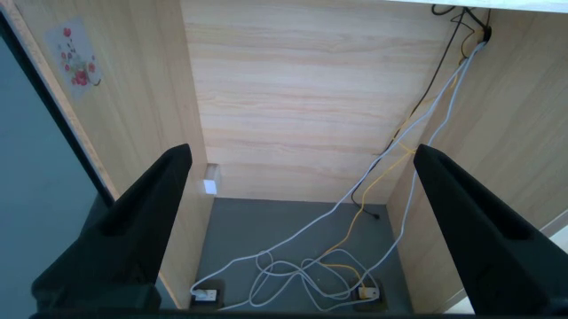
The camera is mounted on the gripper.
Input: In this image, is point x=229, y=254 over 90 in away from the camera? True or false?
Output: false
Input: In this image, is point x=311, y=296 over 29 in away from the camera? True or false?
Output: true
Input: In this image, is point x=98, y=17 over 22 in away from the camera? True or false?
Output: false
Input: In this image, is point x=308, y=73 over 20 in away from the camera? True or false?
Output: true
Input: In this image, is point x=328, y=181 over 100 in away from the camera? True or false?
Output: false
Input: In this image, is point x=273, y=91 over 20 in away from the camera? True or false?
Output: true
